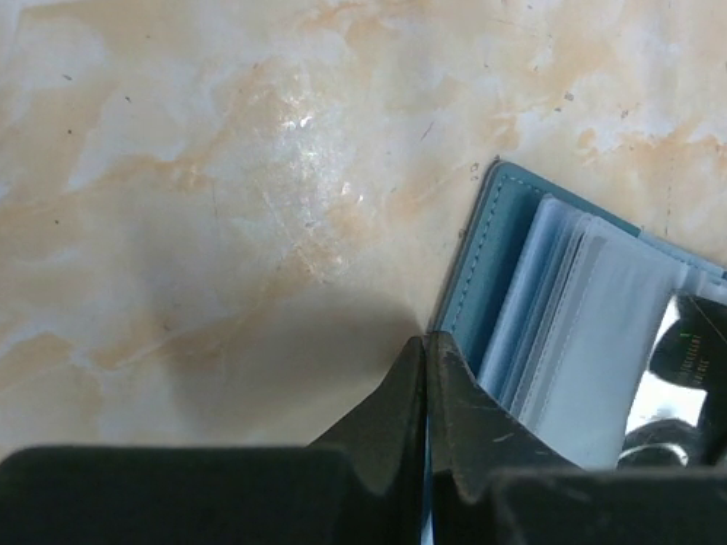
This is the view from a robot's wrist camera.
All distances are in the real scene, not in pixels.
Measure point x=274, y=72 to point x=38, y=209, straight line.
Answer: 4.8 centimeters.
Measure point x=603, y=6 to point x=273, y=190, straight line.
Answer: 10.0 centimeters.
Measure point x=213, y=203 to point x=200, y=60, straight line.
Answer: 2.6 centimeters.
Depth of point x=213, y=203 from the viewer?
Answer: 12.4 centimeters.
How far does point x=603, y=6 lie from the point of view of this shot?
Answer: 15.7 centimeters.
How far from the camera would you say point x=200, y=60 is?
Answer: 11.7 centimeters.
